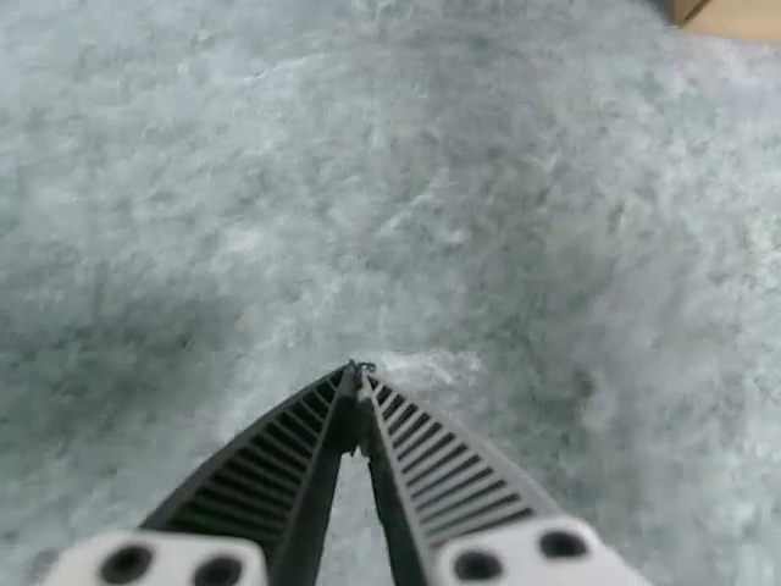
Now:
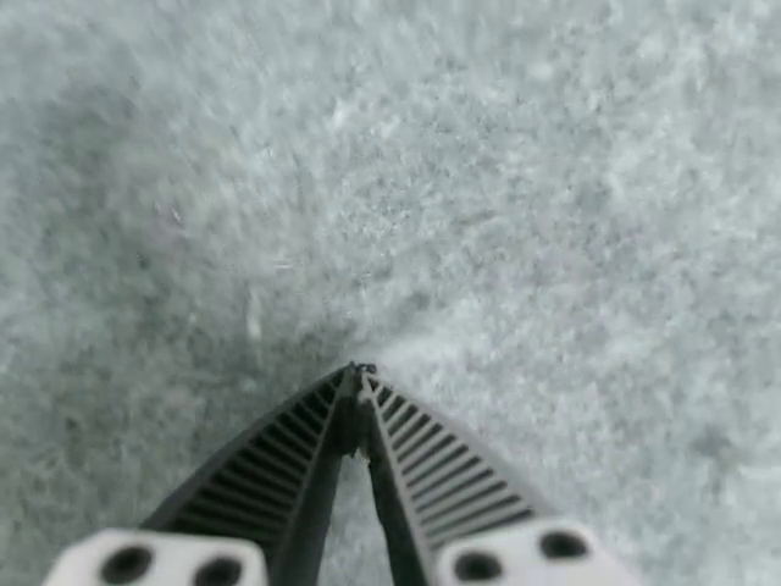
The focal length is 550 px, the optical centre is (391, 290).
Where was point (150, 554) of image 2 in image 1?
on the gripper
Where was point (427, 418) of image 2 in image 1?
on the gripper
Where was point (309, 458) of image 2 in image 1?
on the gripper
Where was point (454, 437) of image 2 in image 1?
on the gripper
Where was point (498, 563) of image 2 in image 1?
on the gripper
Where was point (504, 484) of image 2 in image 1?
on the gripper
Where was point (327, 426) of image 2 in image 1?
on the gripper
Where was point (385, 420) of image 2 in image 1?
on the gripper
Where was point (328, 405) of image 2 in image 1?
on the gripper
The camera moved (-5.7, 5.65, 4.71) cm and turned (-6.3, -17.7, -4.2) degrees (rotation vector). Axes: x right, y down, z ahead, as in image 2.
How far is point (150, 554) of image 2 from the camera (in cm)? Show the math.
In image 1: it moves with the camera, so can't triangulate
Depth ≈ 7.2 cm
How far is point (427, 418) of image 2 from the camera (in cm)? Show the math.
In image 1: it moves with the camera, so can't triangulate
Depth ≈ 10.6 cm
